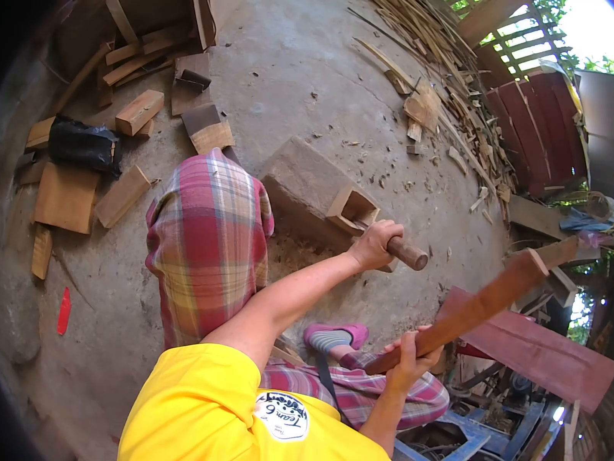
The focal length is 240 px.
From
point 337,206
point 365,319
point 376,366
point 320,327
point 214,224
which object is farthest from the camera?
point 365,319

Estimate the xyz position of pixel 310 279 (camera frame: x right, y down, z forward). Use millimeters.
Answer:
(4, 76, 356)

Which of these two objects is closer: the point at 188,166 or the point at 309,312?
the point at 188,166

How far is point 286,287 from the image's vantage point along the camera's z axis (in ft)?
1.072

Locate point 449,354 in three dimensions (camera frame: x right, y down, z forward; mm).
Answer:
(819, 731, 1054)

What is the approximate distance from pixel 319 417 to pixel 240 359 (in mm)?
122

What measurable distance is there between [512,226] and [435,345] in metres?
2.052

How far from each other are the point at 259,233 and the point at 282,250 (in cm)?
46.4

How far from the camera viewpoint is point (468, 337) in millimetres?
800

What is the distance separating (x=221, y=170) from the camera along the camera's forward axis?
18.5cm

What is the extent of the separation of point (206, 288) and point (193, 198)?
8.1cm

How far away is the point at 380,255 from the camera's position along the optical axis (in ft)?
1.384

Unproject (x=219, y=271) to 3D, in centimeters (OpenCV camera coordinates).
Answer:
(-7.8, 3.5, 19.6)

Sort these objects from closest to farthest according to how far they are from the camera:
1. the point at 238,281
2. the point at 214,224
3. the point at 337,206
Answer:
the point at 214,224 → the point at 238,281 → the point at 337,206

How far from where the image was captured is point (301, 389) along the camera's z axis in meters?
0.309

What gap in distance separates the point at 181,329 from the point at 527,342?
1105mm

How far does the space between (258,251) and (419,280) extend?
0.901 meters

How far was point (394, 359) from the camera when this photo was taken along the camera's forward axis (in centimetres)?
31.8

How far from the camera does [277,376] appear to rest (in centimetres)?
30.6

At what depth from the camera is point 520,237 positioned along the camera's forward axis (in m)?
1.529

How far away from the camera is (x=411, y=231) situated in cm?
91.8

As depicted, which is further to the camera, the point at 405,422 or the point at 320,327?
the point at 320,327

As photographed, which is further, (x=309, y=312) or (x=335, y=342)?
(x=309, y=312)
